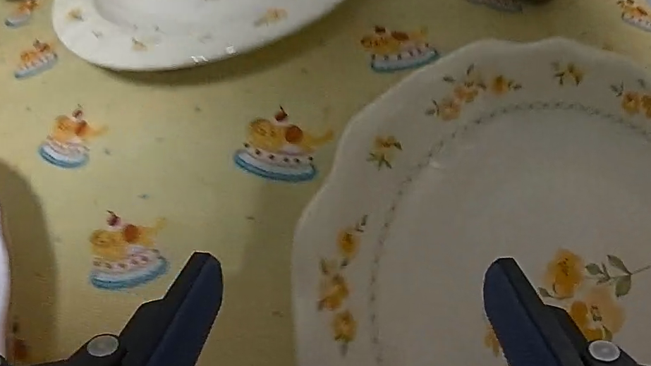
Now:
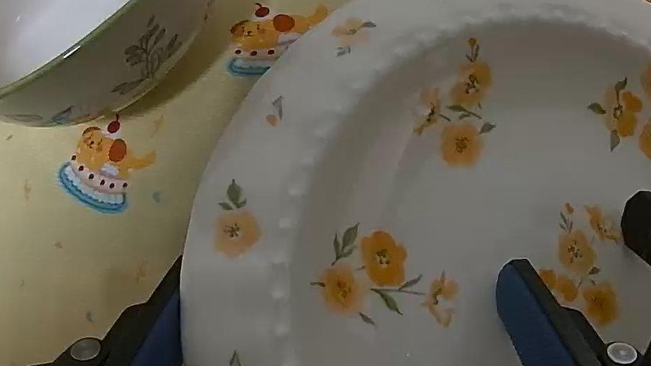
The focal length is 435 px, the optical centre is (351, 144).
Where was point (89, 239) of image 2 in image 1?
[13, 35]
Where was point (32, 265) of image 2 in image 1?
out of view
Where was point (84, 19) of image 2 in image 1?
out of view
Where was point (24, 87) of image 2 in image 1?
out of view
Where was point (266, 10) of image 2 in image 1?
out of view
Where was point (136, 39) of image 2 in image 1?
out of view
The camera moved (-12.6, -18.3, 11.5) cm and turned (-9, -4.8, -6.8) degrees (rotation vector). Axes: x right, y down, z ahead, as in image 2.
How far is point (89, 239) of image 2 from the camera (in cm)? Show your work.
In image 1: (13, 35)
Lens distortion: too large to triangulate
Estimated depth ~ 13.0 cm
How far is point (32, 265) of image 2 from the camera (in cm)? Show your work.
In image 1: out of view, so can't triangulate
Estimated depth ~ 12.6 cm
